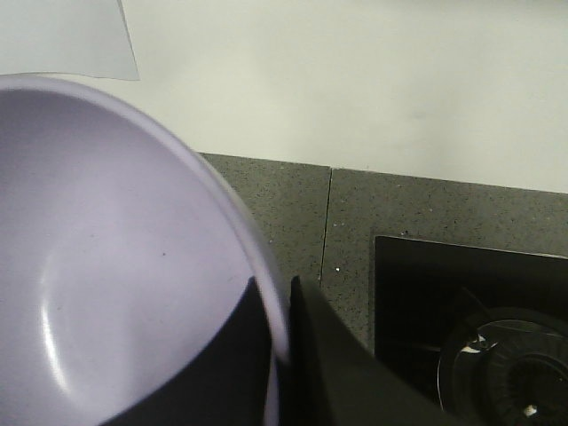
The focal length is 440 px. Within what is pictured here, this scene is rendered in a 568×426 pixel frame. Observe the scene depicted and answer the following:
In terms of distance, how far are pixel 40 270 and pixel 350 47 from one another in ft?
1.242

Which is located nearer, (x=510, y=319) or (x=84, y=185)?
(x=84, y=185)

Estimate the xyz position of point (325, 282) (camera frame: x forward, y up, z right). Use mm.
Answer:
(490, -94, 44)

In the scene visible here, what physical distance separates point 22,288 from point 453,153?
498 mm

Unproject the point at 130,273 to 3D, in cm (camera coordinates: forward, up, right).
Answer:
(15.0, -2.6, -5.3)

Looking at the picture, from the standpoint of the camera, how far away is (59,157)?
0.451 ft

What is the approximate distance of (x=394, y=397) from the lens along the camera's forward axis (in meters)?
0.066

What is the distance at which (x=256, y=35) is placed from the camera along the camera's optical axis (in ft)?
1.501

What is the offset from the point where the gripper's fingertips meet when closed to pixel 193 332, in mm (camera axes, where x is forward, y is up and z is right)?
(23, -14, -30)

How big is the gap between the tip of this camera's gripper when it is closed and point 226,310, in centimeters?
2.7

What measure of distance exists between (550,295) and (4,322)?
50.1 centimetres

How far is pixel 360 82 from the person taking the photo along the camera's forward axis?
1.582 feet

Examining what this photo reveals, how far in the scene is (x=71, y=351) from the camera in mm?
154

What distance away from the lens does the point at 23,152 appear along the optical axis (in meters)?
0.135

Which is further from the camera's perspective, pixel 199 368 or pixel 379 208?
pixel 379 208

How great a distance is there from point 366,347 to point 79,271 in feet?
1.151

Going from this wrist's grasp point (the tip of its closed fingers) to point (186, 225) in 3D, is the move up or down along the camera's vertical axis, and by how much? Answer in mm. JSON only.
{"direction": "up", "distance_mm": 21}

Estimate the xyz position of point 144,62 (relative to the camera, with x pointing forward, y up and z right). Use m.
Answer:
(0.505, 0.155, -0.162)

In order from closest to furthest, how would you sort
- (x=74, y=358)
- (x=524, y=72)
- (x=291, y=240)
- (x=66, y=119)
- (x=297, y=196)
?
(x=66, y=119), (x=74, y=358), (x=524, y=72), (x=291, y=240), (x=297, y=196)

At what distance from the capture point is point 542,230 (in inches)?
21.03

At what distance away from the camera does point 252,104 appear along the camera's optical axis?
52.9 cm

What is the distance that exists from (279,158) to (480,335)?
0.319 meters

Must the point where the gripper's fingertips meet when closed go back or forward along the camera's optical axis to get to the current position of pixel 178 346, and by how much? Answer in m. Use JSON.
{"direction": "forward", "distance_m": 0.024}

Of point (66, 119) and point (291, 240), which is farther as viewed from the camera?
point (291, 240)

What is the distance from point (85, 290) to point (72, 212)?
0.092 feet

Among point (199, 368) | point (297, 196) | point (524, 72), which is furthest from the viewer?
point (297, 196)

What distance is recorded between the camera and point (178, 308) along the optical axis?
0.145 meters
